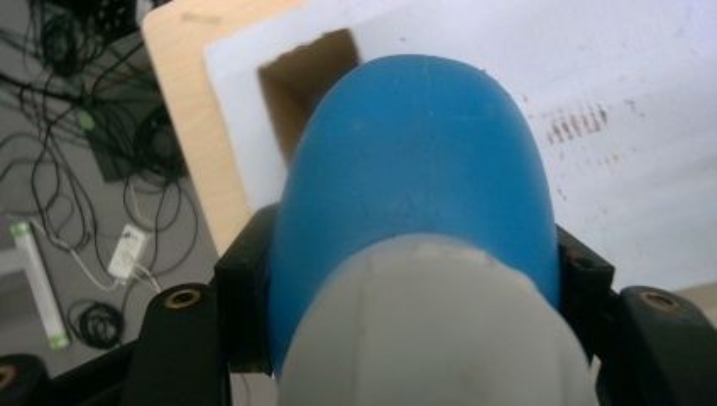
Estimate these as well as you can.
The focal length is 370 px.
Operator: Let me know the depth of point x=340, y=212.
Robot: 7 centimeters.
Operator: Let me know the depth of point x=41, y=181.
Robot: 152 centimeters.
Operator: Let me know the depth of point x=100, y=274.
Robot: 153 centimeters.
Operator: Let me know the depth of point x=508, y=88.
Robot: 46 centimeters.
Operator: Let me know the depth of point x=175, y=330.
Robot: 6 centimeters.
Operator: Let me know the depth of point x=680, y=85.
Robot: 43 centimeters.
